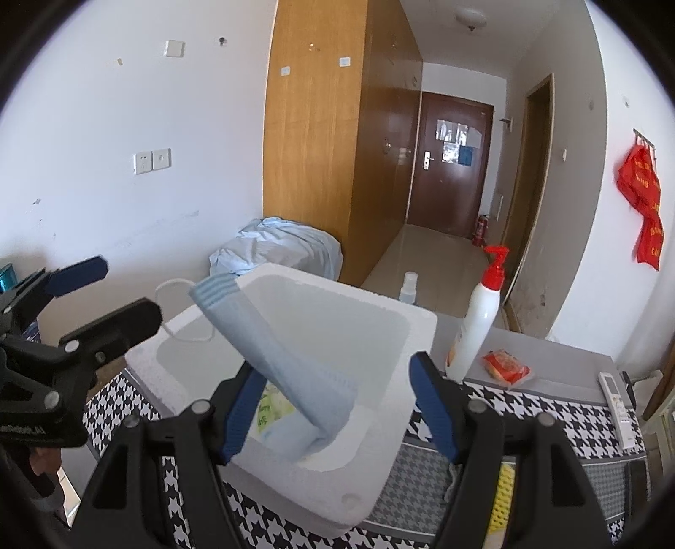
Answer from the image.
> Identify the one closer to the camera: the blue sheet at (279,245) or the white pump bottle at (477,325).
the white pump bottle
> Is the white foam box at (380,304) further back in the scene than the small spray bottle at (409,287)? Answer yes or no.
no
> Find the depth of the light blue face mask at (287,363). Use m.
about 0.109 m
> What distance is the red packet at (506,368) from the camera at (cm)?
about 32.4 cm
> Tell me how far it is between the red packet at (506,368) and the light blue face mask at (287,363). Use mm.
about 367 mm
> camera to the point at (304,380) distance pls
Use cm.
about 11.5 cm
